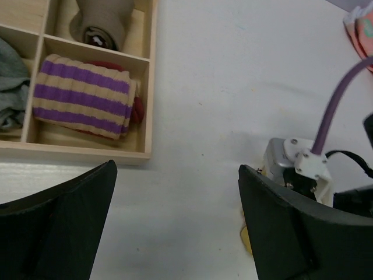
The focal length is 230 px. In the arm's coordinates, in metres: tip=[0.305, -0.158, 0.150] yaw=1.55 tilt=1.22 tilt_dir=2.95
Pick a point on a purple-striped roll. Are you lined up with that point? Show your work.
Purple-striped roll: at (81, 96)
Where the gripper would land if it went straight down: (131, 186)
Gap right in the image ≈ -0.065 m
Gap up in the image ≈ 0.073 m
Image right, in the arm's axes = (cos(yaw), sin(yaw)) = (cos(1.55), sin(1.55)) = (0.021, 1.000)
Image up, in the arm's axes = (-sin(yaw), cos(yaw)) = (-1.000, 0.021)
Move = gap right * image right + gap up * image up = -0.065 * (0.021, 1.000) + 0.073 * (-1.000, 0.021) = (-0.074, -0.063) m
Goal = tip + move = (0.305, -0.158) + (-0.074, -0.063) = (0.231, -0.221) m
Distance to move = sqrt((-0.074)^2 + (-0.063)^2) = 0.097 m
Lined up (within 0.02 m)? 0.097 >= 0.02, so no
